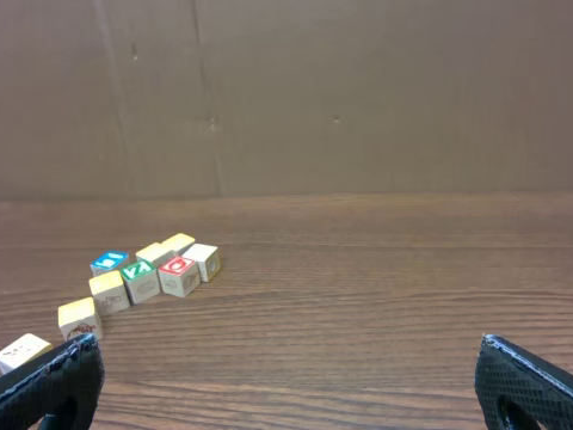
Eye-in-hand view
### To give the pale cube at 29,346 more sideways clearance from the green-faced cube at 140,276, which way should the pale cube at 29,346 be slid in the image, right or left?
Left.

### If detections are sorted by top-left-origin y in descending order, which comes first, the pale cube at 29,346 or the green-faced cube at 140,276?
The pale cube.

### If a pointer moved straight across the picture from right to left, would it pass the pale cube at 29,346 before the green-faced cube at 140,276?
No.

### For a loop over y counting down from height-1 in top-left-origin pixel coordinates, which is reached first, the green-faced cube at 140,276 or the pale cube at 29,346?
The pale cube.

